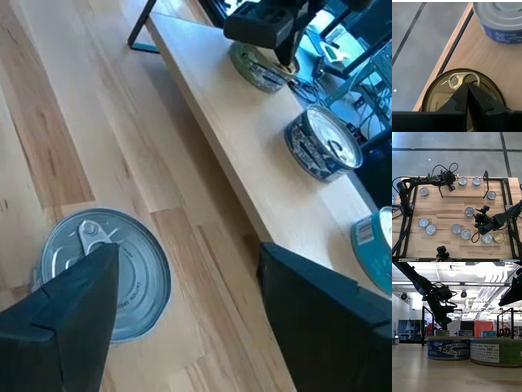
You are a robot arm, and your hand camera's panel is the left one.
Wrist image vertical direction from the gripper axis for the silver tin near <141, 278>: Down
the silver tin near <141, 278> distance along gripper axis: 3.9 inches
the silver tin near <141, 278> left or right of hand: Left
